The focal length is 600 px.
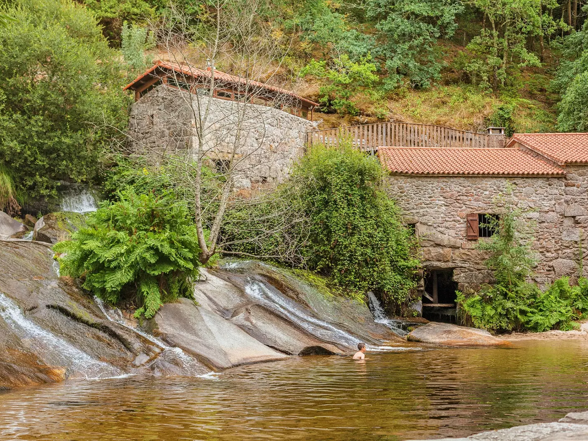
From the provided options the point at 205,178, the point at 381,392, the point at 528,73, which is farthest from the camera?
the point at 528,73

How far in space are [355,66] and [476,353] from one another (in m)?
19.5

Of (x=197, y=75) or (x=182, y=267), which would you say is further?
(x=197, y=75)

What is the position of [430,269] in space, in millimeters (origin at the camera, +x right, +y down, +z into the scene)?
(4493, 1632, 19723)

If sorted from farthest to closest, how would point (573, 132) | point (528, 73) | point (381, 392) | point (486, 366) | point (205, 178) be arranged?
point (528, 73) > point (573, 132) > point (205, 178) > point (486, 366) > point (381, 392)

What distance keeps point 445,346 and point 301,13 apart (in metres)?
23.1

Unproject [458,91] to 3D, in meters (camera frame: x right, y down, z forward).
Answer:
(8.65, -6.81, 31.48)

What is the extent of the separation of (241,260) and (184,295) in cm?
506

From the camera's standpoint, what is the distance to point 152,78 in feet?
75.0

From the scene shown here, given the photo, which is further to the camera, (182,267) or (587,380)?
(182,267)

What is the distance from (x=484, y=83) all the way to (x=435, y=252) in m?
15.5

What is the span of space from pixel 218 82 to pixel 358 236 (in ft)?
20.8

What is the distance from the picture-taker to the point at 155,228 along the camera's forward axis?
38.4ft

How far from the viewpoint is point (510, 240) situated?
18.4 metres

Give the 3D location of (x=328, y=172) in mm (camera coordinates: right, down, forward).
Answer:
(1064, -1474, 18282)

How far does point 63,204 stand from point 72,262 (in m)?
9.30

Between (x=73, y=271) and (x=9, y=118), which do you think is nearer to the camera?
(x=73, y=271)

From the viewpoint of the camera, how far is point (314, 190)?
18.4 m

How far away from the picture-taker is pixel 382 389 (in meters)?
7.81

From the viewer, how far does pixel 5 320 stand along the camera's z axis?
30.4 ft

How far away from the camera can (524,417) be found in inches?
230

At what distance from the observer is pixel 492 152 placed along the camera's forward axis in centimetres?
2107

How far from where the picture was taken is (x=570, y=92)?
84.5ft
